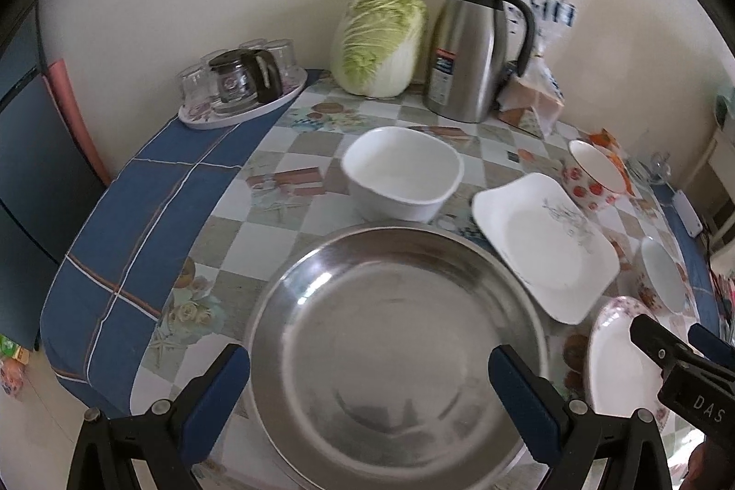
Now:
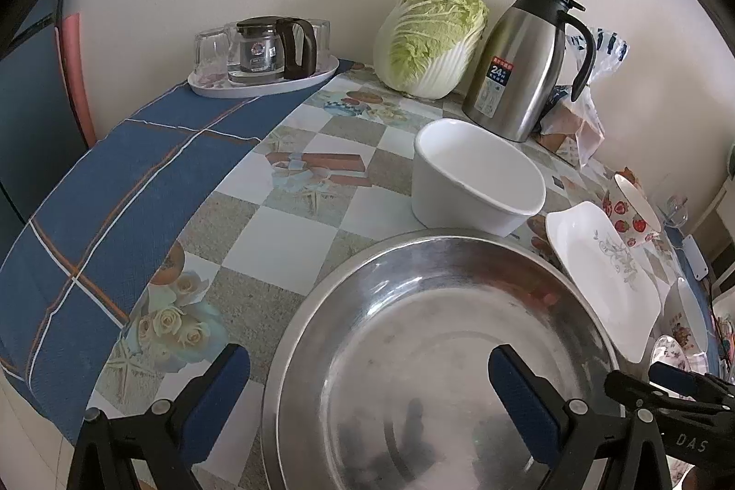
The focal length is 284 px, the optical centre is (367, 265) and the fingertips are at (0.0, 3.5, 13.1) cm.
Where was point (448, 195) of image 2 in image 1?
[367, 198]
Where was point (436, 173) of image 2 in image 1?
[355, 183]
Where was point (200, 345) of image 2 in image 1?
[209, 323]
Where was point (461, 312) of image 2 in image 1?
[391, 284]
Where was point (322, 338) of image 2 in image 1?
[277, 314]
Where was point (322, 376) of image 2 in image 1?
[282, 338]
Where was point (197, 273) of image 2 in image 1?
[204, 277]
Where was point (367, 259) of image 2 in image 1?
[305, 256]
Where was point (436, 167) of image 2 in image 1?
[354, 179]
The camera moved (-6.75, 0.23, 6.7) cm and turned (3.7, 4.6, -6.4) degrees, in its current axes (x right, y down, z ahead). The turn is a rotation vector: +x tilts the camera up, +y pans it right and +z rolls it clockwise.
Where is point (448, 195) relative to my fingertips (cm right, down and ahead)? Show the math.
Same point in image 1: (367, 198)
Lens distortion: small
Corrected for the turn = (367, 198) rotated by (-3.7, -4.6, 6.4) degrees = (351, 216)
Shift in x = 351 - 448 = -97 px
Pixels from centre = 351 - 367 = -16 px
Depth = (focal length × move right - pixels from centre × move ahead) / shift = (284 × (-6.75) - (-16) × 6.7) / (-97) = (-1917 - (-107.2)) / (-97) = -1809.8 / (-97) = 18.7 cm
Right of the camera ≈ 5.6 cm
Down from the camera ≈ -4.8 cm
Offset = (right, down, depth) - fingertips = (5.6, -4.8, 18.7) - (0.0, 3.5, 13.1) = (5.6, -8.3, 5.6) cm
Between the fingers? no
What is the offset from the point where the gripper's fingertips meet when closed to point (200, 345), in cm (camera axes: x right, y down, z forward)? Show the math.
Same point in image 1: (209, 323)
Lens distortion: too large to triangulate
Estimated depth ≈ 14.4 cm
Right of the camera ≈ -10.0 cm
Down from the camera ≈ 4.8 cm
Offset = (right, down, depth) - fingertips = (-10.0, 4.8, 14.4) - (0.0, 3.5, 13.1) = (-10.0, 1.3, 1.3) cm
Between the fingers? no
